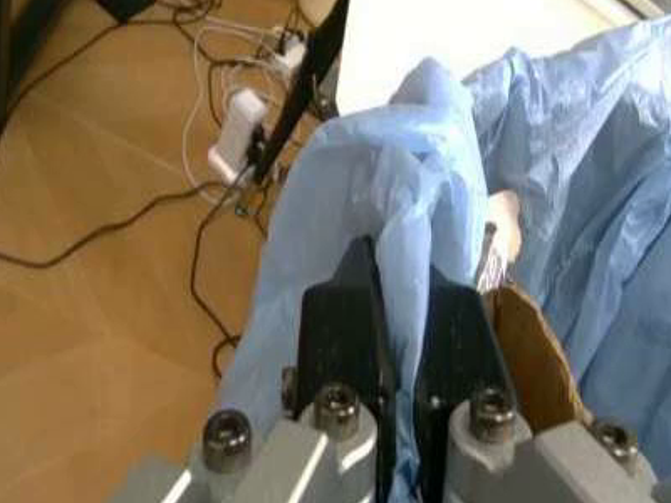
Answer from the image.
camera-to-spot at [299, 10] distance (m) ... 1.93
the spot at [94, 403] camera distance (m) ... 0.93
the spot at [425, 31]-the spot at [210, 242] closer to camera ... spot at [425, 31]
depth order the spot at [232, 19] vs the spot at [69, 4] - farther ... spot at [232, 19]
depth at the spot at [37, 243] (m) ... 1.03
